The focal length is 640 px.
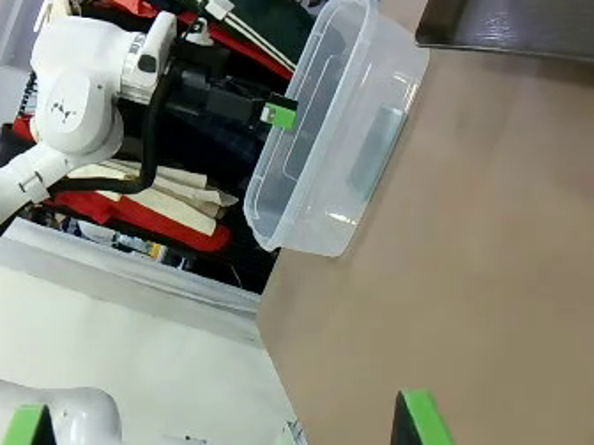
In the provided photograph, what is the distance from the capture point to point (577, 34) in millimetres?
485

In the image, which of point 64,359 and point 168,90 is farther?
point 64,359

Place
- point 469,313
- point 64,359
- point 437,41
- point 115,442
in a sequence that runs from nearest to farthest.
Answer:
1. point 469,313
2. point 437,41
3. point 115,442
4. point 64,359

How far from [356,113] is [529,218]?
280 millimetres

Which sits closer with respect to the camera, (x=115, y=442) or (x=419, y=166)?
(x=419, y=166)

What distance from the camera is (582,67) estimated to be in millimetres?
490

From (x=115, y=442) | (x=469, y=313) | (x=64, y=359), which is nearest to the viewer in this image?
(x=469, y=313)

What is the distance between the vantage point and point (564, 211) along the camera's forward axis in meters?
0.46

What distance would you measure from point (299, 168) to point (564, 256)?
51.5 cm

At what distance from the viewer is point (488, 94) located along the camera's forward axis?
613 mm

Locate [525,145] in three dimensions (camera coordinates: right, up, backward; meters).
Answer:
(0.201, 0.067, -0.534)

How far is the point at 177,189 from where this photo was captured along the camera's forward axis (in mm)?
2036

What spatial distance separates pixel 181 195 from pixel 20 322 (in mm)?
666

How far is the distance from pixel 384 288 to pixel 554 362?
281 millimetres

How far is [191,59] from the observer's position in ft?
2.44

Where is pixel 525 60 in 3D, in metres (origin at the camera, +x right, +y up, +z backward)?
(0.220, 0.152, -0.570)

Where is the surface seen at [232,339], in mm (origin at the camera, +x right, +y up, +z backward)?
(-208, -386, -2067)

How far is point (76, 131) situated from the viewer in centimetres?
69.3

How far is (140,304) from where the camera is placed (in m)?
2.02

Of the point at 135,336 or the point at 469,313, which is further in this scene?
the point at 135,336

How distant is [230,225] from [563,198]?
1773 millimetres

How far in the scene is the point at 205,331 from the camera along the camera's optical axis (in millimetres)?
2038

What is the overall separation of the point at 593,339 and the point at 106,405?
0.78 m
